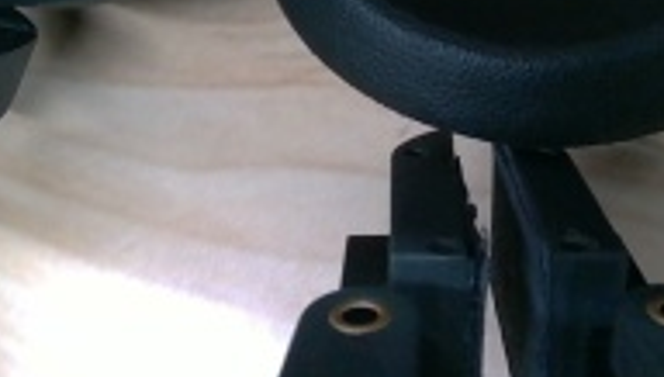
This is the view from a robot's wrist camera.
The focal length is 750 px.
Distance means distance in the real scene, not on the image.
Straight-line distance, point x=299, y=63 to point x=8, y=302: eight centimetres.
Measured from the camera, point x=153, y=112 is sixteen centimetres away.
Comparing point x=299, y=63 and point x=465, y=5, the more distant object is point x=299, y=63.
From the lens, point x=340, y=32 is about ten centimetres away.
As the crow flies, point x=153, y=112 to point x=492, y=50 is nine centimetres.
The image puts point x=8, y=302 at a depth of sixteen centimetres.
